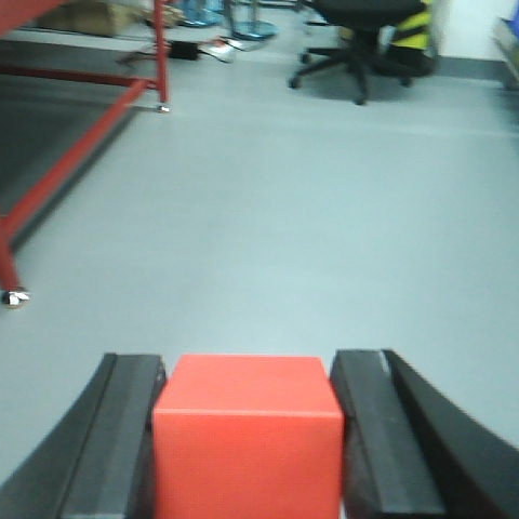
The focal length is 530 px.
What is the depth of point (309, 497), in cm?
9.9
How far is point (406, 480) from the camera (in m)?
0.076
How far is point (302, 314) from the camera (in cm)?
150.1
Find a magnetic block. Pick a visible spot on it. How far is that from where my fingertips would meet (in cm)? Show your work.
Where the fingertips would meet: at (242, 373), depth ~ 12.0 cm
Magnetic block: at (249, 438), depth ~ 9.6 cm
Forward = object depth - fingertip depth = 9.6 - 12.0 = -2.4 cm
Right of the fingertips ~ 0.1 cm
Down from the fingertips ~ 0.5 cm
Total distance = sqrt(forward**2 + right**2 + down**2) = sqrt((-2.4)**2 + 0.1**2 + 0.5**2) = 2.5 cm
